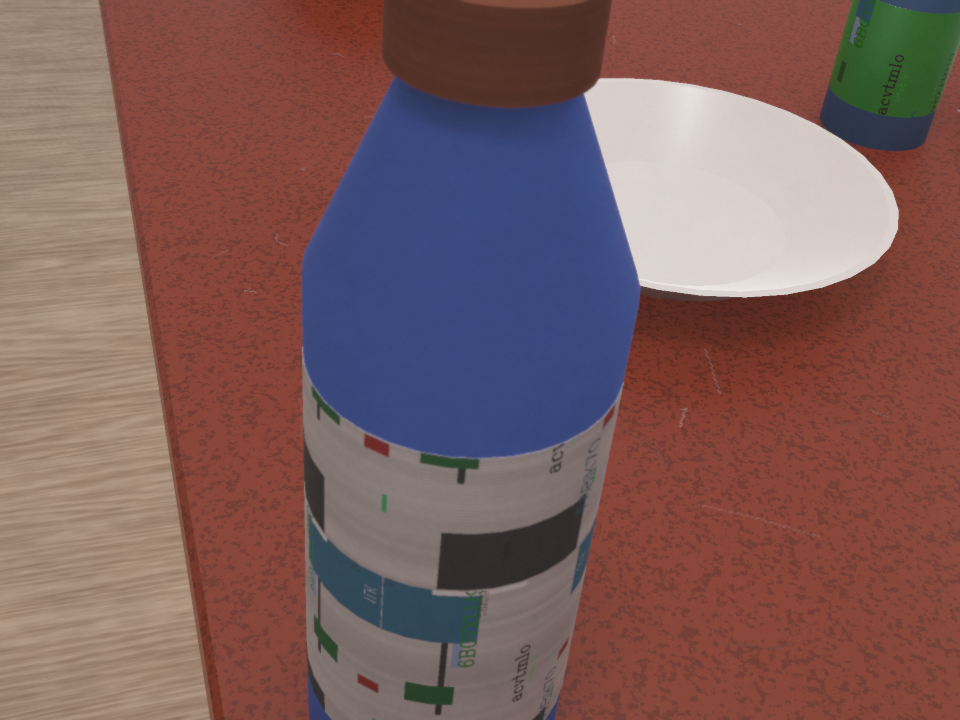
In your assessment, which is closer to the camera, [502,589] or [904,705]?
[502,589]

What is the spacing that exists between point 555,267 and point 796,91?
388mm

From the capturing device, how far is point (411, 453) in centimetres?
16.9

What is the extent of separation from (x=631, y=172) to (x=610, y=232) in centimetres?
27.1

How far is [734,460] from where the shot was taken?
0.31 meters

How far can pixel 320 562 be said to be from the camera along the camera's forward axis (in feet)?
0.66

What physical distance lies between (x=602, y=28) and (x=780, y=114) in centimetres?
30.8

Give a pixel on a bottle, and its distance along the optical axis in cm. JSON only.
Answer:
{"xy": [462, 368], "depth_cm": 15.9}

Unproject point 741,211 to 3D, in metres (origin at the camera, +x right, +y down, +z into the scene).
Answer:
(0.093, -0.053, 0.413)

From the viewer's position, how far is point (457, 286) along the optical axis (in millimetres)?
156

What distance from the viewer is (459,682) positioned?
20.1cm

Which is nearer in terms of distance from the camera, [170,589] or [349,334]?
[349,334]

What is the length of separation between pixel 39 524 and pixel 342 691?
1.07 m

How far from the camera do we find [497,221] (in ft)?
0.50

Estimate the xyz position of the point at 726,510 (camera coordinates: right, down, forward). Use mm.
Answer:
(63, 39, 298)

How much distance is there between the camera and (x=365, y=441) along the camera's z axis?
172mm

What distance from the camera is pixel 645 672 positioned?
0.26 meters
